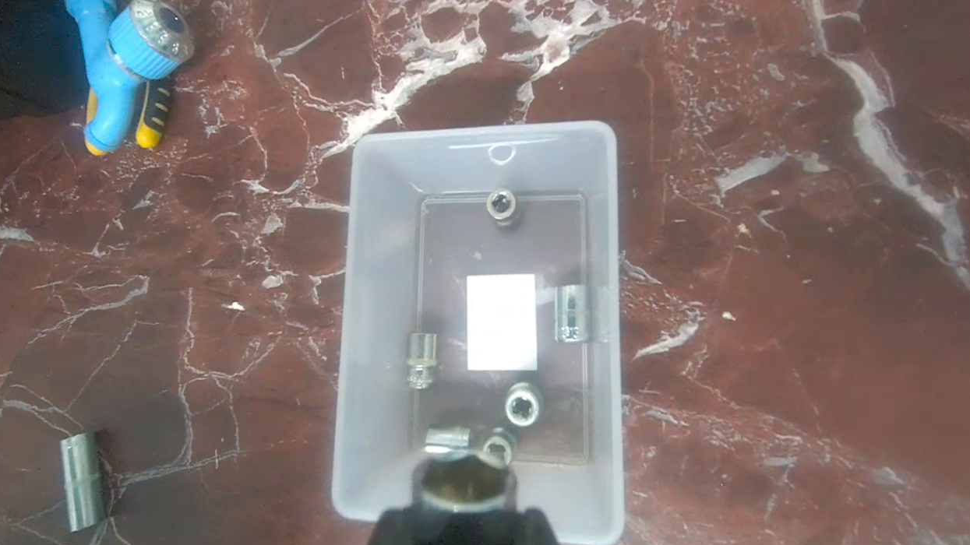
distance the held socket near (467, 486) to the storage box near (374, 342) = 16.1 centimeters
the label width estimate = 3.6 centimeters
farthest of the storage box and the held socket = the storage box
